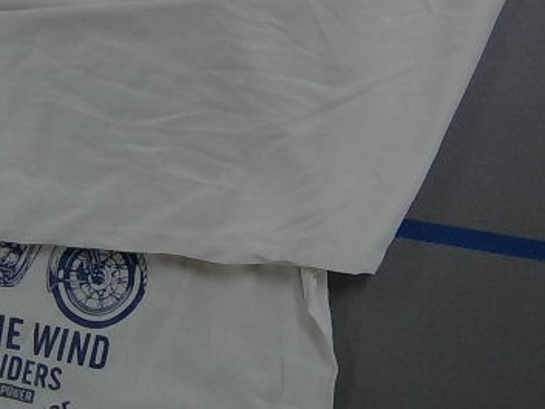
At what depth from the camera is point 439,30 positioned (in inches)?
14.78

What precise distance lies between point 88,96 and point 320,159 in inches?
4.99

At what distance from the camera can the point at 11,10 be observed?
1.239 feet

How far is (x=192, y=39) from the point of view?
14.79 inches

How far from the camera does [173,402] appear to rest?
1.191 feet

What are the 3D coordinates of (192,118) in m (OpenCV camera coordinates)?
(-0.042, -0.045, 0.373)

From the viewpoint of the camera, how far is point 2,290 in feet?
1.207

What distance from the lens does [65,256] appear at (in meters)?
0.371

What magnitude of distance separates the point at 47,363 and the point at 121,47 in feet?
0.560

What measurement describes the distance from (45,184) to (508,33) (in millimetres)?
254

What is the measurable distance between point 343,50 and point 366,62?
0.045 ft

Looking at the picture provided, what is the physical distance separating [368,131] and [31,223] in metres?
0.181

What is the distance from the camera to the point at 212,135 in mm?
372

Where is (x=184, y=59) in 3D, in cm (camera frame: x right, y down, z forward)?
(-4.6, -7.7, 37.5)

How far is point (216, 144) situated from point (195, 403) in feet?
0.440

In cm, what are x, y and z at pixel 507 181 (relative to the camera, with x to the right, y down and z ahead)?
(12.0, -1.2, 37.3)

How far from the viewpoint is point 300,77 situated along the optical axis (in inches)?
14.73

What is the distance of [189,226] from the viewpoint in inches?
14.42
